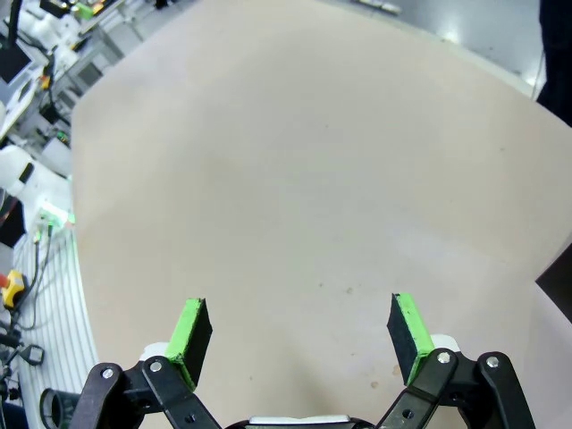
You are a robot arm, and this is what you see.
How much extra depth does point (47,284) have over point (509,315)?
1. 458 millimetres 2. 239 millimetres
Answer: 1
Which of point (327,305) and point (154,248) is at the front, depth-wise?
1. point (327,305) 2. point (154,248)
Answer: 1
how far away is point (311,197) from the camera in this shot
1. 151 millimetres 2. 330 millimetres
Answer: 2
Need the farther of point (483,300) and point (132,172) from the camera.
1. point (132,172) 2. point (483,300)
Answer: 1
